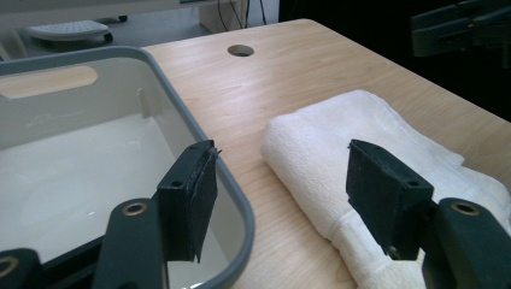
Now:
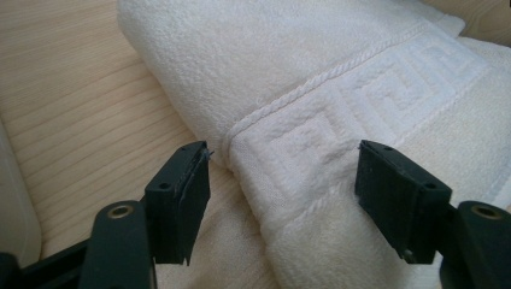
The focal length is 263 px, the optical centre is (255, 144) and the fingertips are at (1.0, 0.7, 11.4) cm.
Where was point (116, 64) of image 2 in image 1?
[248, 166]
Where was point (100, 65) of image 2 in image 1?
[240, 167]
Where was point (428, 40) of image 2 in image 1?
[440, 171]
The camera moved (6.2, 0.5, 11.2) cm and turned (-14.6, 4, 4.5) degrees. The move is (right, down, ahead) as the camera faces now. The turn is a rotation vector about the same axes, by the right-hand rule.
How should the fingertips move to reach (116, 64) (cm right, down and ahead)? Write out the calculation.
In image 1: (248, 166)
Lens distortion: small
Without the rotation = (248, 166) rotated by (14.6, -4, -4.5) degrees = (228, 100)
Shift in x = 228 - 116 = 112 px
Pixels from centre = 228 - 255 = -27 px
Depth = (focal length * move right - pixels from centre * move ahead) / shift = (263 * 6.2 - (-27) * 11.2) / 112 = (1630.6 - (-302.4)) / 112 = 1933 / 112 = 17.3 cm
Right of the camera = (x - centre x) * depth / focal length = (116 - 255) * 17.3 / 263 = -9.1 cm
Down from the camera = (y - centre y) * depth / focal length = (64 - 144) * 17.3 / 263 = -5.3 cm
From the fingertips = (right, down, depth) - fingertips = (-9.1, -5.3, 17.3) - (1.0, 0.7, 11.4) = (-10.1, -6.0, 5.9) cm
Is that point where the fingertips would close? no
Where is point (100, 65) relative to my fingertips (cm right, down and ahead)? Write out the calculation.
In image 1: (240, 167)
Lens distortion: small
Without the rotation = (240, 167) rotated by (14.6, -4, -4.5) degrees = (220, 101)
Shift in x = 220 - 100 = 120 px
Pixels from centre = 220 - 255 = -35 px
Depth = (focal length * move right - pixels from centre * move ahead) / shift = (263 * 6.2 - (-35) * 11.2) / 120 = (1630.6 - (-392)) / 120 = 2022.6 / 120 = 16.9 cm
Right of the camera = (x - centre x) * depth / focal length = (100 - 255) * 16.9 / 263 = -10.0 cm
Down from the camera = (y - centre y) * depth / focal length = (65 - 144) * 16.9 / 263 = -5.1 cm
From the fingertips = (right, down, depth) - fingertips = (-10.0, -5.1, 16.9) - (1.0, 0.7, 11.4) = (-11.0, -5.8, 5.5) cm
Is that point where the fingertips would close? no
